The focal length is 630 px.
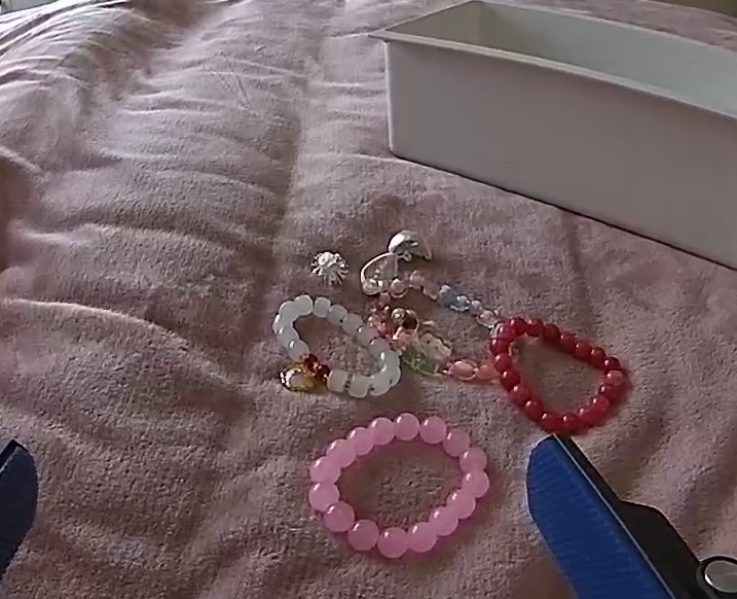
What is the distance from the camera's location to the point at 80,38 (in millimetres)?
589

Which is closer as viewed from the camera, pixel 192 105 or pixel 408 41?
pixel 408 41

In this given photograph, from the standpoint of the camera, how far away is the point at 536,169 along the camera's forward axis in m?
0.411

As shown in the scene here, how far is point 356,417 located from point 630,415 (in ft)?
0.437

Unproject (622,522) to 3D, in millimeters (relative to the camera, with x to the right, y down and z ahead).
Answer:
(40, 34, 88)

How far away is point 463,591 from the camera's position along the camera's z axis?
0.717 ft

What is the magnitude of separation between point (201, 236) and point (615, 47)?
0.368 metres

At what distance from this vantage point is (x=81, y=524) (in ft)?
0.708

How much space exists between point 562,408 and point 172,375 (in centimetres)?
18.7

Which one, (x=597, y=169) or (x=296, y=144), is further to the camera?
(x=296, y=144)

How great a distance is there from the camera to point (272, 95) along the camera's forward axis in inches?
21.23

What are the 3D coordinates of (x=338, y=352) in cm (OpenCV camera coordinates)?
(-1.5, 2.6, 31.4)

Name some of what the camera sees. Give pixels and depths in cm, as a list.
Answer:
- open white box (579, 136): 37.5 cm

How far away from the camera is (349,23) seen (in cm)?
74.5

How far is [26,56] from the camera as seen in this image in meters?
0.563

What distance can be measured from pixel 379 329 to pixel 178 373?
10.6cm

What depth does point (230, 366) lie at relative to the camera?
297 mm

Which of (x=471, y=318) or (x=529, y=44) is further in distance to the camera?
(x=529, y=44)
